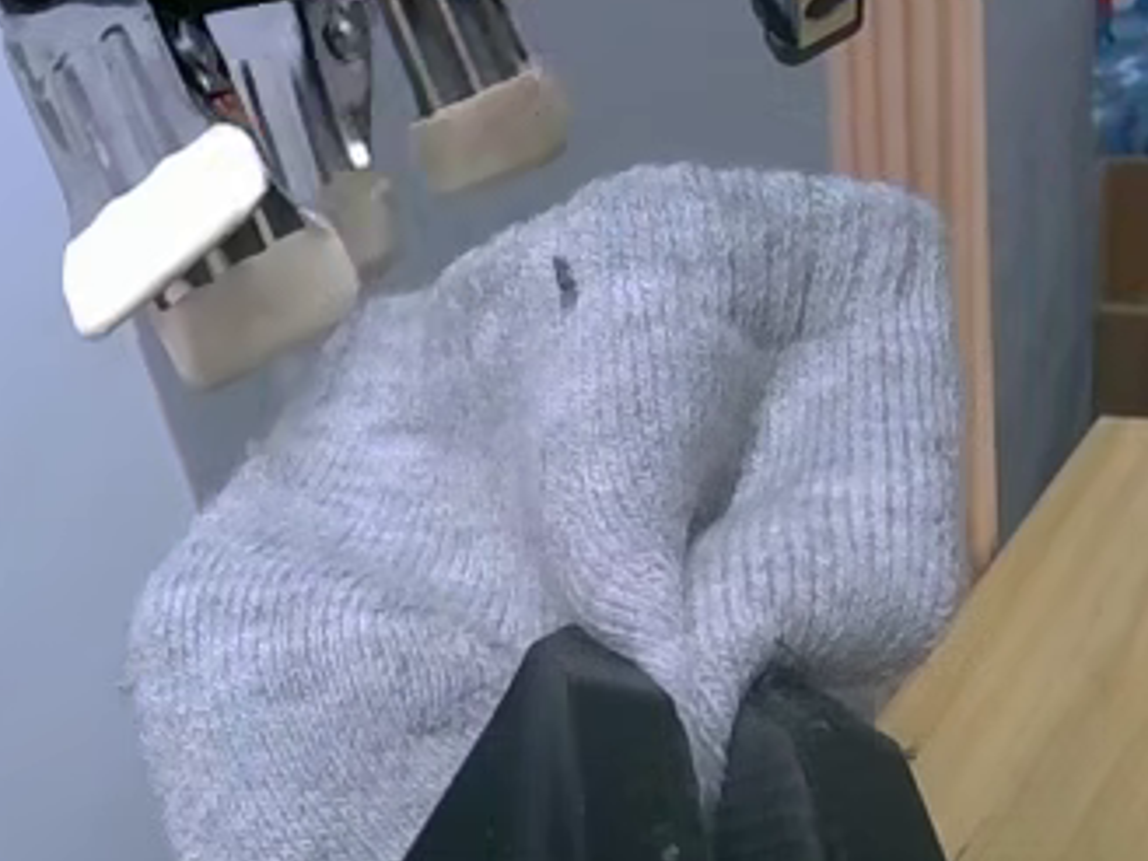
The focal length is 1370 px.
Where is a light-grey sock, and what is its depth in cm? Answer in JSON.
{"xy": [659, 425], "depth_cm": 9.9}
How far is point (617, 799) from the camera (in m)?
0.068
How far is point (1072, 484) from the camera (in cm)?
50.4
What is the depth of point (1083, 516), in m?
0.483
